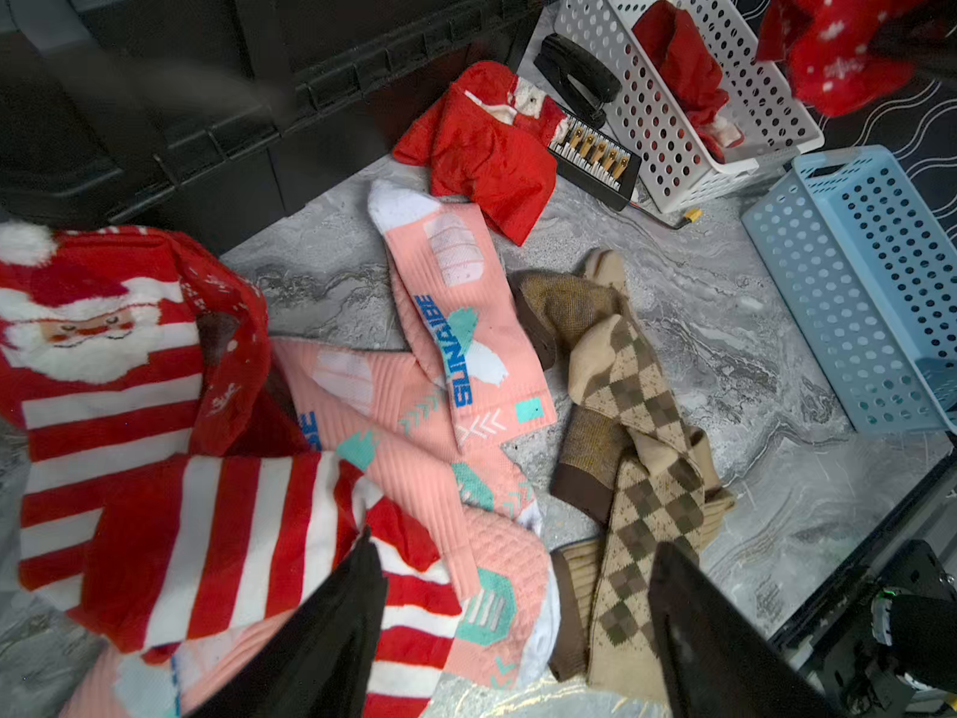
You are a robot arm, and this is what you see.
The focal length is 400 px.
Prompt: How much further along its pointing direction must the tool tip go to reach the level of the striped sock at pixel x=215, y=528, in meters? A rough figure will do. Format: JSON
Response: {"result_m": 0.06}

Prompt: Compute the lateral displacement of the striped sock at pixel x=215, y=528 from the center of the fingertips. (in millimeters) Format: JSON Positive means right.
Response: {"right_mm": -138}

